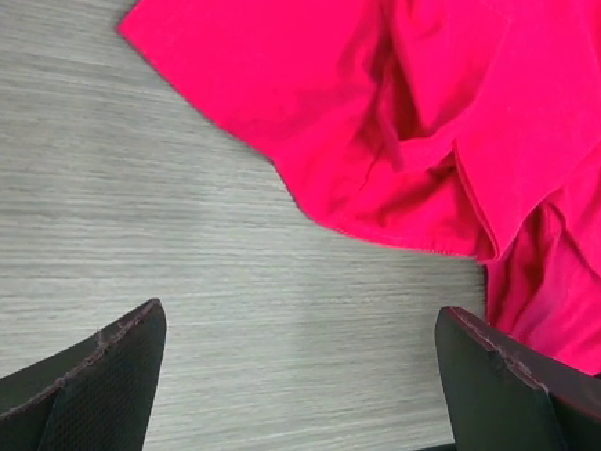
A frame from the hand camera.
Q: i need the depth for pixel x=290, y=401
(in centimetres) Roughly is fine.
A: Estimated at 33 centimetres.
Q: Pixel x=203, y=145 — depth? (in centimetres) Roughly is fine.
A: Estimated at 28 centimetres.
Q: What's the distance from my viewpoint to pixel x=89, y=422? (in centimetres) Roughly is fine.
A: 9 centimetres or so.
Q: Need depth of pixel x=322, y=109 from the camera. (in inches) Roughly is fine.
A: Its depth is about 12 inches.
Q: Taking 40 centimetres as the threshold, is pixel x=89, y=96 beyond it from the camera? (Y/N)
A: N
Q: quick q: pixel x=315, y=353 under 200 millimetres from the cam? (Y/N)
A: N
